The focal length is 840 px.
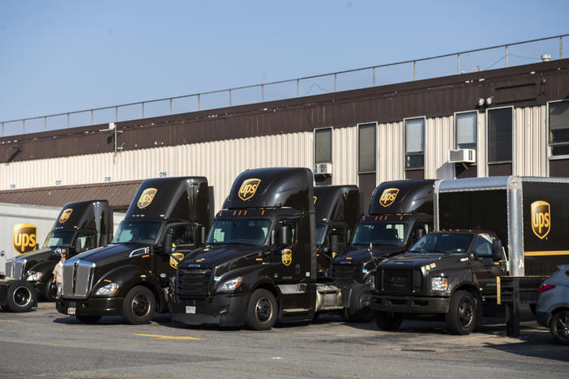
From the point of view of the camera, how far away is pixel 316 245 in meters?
21.4

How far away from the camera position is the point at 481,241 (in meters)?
18.4

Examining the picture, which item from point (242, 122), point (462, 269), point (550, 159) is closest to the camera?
point (462, 269)

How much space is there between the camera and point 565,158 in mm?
26719

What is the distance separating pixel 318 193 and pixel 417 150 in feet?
23.8

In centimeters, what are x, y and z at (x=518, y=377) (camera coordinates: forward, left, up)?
(1125, -314, -253)

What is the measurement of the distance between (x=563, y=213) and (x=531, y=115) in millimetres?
9093

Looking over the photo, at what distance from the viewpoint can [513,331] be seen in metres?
17.3

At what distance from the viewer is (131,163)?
43094 mm

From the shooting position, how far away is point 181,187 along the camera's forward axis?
74.1 feet

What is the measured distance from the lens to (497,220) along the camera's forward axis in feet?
61.2

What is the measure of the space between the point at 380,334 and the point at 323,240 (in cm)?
633

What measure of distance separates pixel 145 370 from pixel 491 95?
2030cm

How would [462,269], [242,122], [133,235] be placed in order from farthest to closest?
1. [242,122]
2. [133,235]
3. [462,269]

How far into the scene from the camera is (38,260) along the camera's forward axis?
88.1 ft

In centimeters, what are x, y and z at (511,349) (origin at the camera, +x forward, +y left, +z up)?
(1491, -405, -285)

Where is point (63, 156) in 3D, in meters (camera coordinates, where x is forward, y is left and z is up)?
(47.19, 12.44, 1.85)

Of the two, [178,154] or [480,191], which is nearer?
[480,191]

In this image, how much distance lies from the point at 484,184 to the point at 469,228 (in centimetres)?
108

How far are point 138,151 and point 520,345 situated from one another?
30.1 metres

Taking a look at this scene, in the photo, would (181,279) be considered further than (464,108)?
No

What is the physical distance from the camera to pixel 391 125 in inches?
1254

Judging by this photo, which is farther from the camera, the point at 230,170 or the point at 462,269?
the point at 230,170
